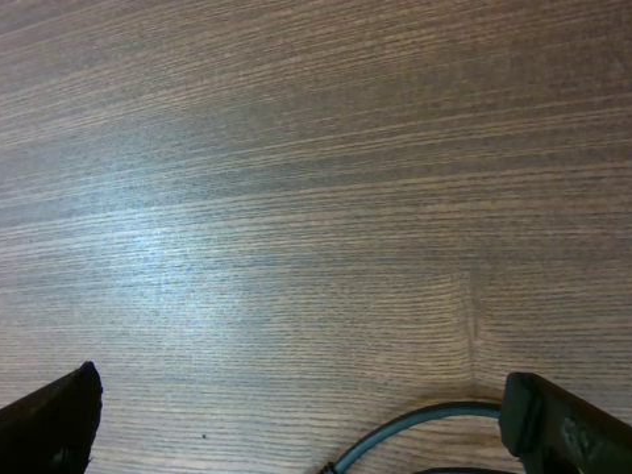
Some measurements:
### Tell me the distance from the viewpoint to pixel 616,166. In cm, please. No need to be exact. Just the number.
18

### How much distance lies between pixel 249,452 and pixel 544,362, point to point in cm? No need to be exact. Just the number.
15

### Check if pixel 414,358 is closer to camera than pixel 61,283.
Yes.

